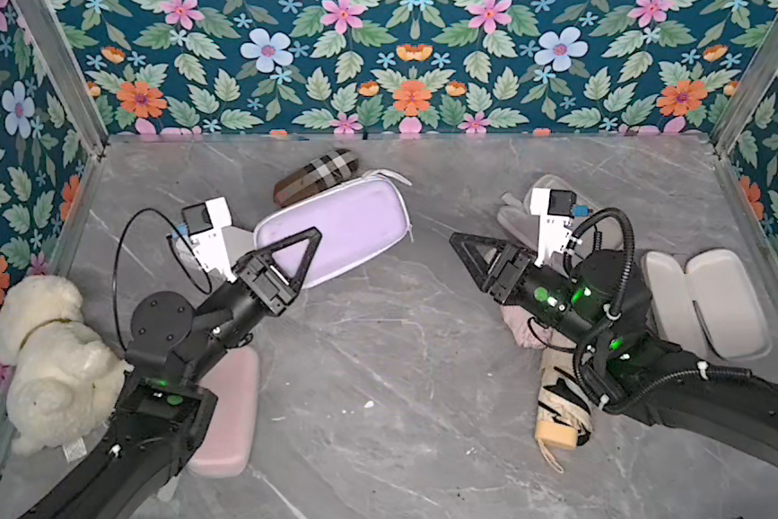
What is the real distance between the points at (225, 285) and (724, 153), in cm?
103.0
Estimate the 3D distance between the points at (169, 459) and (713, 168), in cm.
106.2
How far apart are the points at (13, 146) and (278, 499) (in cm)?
66.4
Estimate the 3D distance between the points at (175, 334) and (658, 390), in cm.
44.6
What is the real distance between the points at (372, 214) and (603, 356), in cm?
28.6
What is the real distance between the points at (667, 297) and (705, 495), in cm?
28.2
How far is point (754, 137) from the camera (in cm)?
119.1
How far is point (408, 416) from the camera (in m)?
0.90
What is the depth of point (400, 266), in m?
1.06
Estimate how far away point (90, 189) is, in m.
1.23
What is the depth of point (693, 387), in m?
0.59
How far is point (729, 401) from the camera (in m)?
0.55
